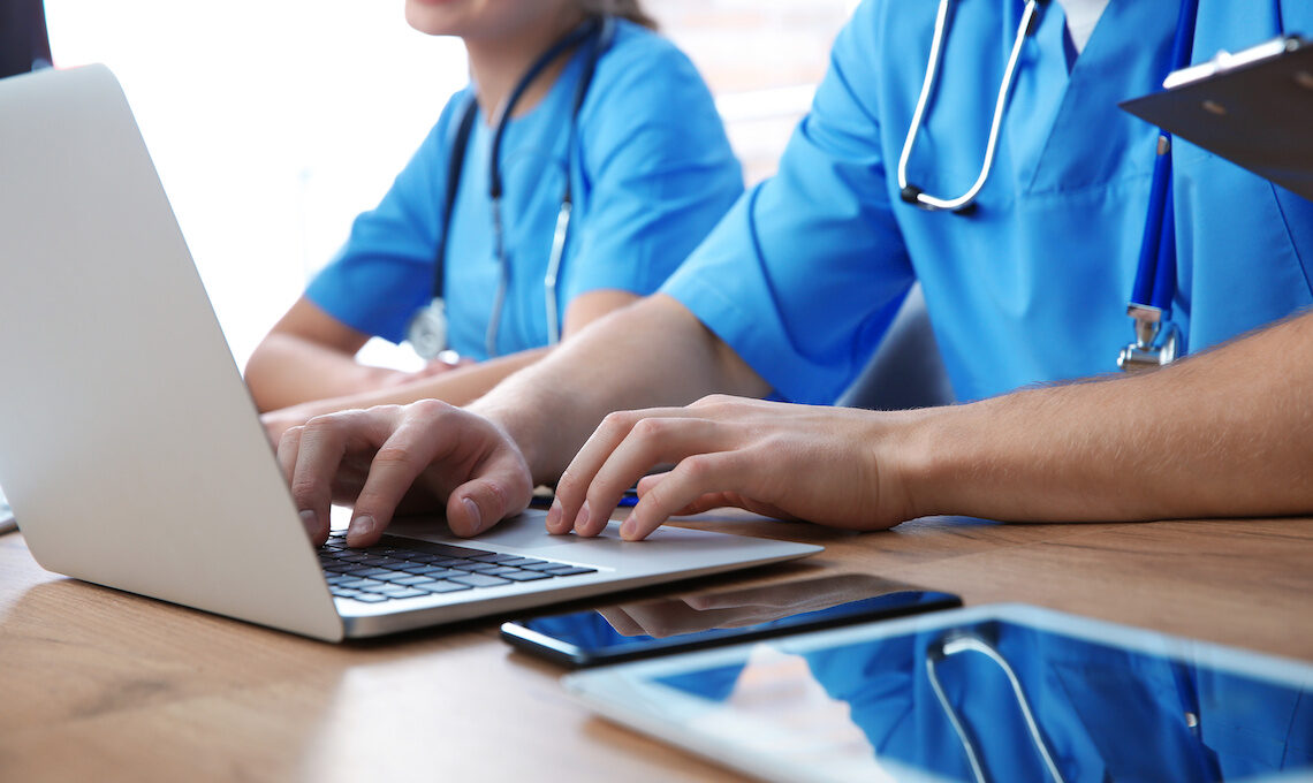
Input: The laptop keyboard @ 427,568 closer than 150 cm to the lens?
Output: Yes
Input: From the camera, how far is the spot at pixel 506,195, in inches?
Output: 66.6 in
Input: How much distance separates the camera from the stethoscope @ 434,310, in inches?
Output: 70.4 in
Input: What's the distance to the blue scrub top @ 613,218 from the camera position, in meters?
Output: 1.574 m
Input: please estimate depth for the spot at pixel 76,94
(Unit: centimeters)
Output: 80.5 cm
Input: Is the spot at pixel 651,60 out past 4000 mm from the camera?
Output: No
